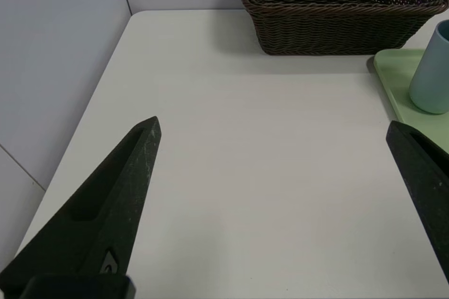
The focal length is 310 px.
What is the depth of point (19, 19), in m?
0.322
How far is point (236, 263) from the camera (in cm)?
29.0
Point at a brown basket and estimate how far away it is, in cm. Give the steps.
Position in the image: (335, 8)
Opposite edges: (245, 8), (446, 8)
Size in pixels = 446 - 245 = 201 px
True size ≈ 27.5 cm
Depth = focal length * true size / size in pixels = 310 * 27.5 / 201 = 42.4 cm
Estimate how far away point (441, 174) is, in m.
0.092
